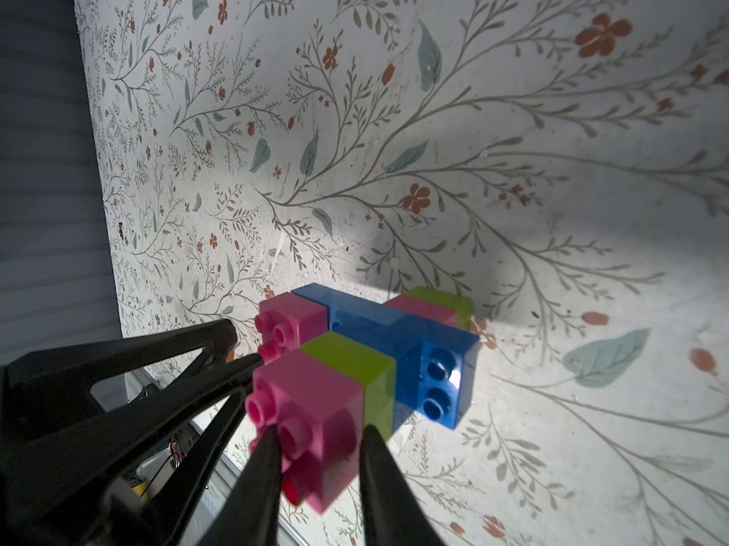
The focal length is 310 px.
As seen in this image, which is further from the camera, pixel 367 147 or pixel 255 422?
pixel 367 147

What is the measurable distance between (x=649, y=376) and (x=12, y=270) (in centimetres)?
85.4

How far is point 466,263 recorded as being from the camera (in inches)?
6.71

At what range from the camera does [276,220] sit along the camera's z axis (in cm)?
25.4

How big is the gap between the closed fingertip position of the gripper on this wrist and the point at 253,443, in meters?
0.027

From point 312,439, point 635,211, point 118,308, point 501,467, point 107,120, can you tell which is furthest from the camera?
point 118,308

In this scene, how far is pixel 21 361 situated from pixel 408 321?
0.148m

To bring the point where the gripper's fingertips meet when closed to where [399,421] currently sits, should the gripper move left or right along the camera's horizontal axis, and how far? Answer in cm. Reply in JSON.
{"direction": "right", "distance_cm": 2.4}

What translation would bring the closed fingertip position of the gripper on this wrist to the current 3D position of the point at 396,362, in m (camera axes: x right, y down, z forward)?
(0.022, -0.020, 0.014)

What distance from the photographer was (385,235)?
19.5cm

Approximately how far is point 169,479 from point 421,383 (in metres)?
0.104

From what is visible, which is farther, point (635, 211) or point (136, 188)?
point (136, 188)

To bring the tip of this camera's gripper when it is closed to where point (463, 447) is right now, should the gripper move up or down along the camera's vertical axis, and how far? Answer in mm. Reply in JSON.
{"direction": "down", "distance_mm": 46}

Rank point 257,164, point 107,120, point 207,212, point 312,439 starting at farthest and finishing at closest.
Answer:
point 107,120 > point 207,212 > point 257,164 > point 312,439

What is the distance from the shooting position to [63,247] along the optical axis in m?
0.545

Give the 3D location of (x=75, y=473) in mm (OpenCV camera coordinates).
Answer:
(-75, 49, 71)

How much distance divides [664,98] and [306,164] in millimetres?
181

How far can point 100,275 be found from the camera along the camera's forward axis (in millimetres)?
602

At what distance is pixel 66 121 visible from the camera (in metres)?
0.517

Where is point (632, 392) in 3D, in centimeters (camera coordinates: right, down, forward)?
(10.8, 4.5, 14.2)

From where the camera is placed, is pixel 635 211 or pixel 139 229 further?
pixel 139 229

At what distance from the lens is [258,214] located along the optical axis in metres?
0.267

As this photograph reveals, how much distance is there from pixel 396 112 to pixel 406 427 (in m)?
0.185

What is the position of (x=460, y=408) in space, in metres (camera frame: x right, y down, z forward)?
(0.035, 0.048, 0.124)

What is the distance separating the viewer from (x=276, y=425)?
0.293 feet

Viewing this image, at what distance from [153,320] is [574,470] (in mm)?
562

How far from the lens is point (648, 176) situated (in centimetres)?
12.8
